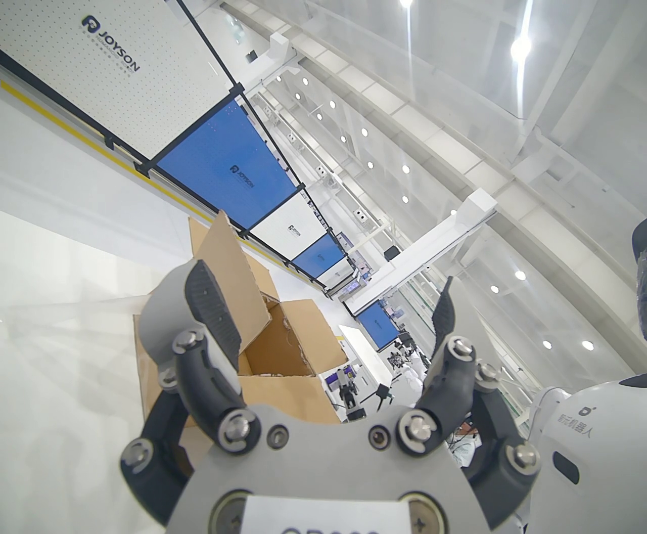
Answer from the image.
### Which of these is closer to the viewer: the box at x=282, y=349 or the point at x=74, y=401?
The point at x=74, y=401 is nearer.

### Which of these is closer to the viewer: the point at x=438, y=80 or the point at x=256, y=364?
The point at x=256, y=364 is nearer.

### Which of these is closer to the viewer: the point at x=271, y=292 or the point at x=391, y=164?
The point at x=271, y=292 is nearer.

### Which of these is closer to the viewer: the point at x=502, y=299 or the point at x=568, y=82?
The point at x=568, y=82 is nearer.

